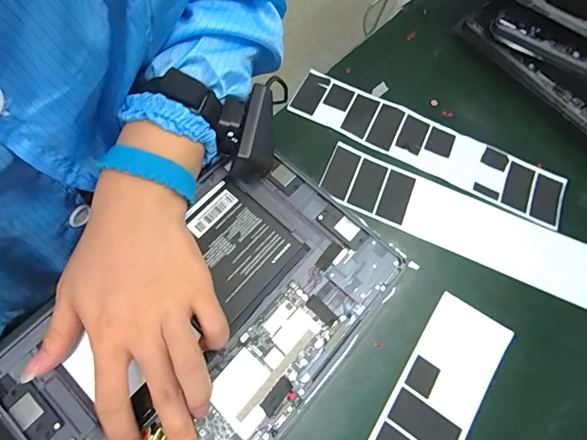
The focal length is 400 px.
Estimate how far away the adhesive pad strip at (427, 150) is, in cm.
38.1
